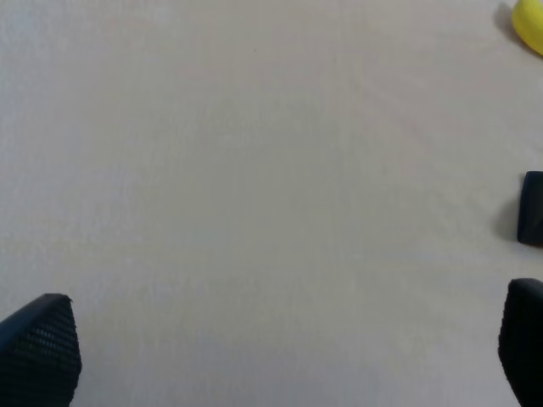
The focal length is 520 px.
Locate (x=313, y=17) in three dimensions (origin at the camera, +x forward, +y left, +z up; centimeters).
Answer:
(53.6, -4.1, 19.3)

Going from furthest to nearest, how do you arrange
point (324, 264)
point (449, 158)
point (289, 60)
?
1. point (289, 60)
2. point (449, 158)
3. point (324, 264)

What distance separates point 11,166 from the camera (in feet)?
1.375

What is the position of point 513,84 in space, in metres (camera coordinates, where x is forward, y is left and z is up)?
(0.495, -0.227, 0.114)

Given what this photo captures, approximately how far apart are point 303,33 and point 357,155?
158 mm

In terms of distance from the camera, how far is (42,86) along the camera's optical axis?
18.31 inches

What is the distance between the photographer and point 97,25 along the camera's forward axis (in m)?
0.511

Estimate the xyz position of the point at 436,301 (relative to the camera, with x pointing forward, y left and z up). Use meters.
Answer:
(0.377, -0.117, -0.070)

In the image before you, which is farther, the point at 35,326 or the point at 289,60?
the point at 289,60

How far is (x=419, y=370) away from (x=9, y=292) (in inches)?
11.31

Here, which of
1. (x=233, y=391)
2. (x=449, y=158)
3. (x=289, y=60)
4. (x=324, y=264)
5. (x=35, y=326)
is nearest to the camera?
(x=35, y=326)

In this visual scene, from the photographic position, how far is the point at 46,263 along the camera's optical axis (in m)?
0.378

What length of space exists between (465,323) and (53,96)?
0.386 m

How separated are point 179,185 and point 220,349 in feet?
0.454

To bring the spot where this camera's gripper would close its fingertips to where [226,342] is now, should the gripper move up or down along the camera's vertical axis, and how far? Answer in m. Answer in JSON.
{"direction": "down", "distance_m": 0.066}

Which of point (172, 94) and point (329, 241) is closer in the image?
point (329, 241)

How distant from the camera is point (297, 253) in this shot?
0.392 m

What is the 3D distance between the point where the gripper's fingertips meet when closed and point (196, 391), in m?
0.242

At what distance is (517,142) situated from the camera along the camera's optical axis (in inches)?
18.00

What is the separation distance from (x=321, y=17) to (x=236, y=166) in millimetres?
208

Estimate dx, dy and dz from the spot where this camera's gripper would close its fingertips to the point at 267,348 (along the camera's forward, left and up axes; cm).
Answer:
(23.3, 0.8, -7.1)

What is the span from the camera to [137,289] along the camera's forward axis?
37.1cm

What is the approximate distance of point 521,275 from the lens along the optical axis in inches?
15.36

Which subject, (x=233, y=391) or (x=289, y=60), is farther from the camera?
(x=289, y=60)

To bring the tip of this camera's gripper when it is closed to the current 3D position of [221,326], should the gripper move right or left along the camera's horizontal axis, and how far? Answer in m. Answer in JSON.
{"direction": "left", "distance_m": 0.040}

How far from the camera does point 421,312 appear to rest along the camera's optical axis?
0.372m
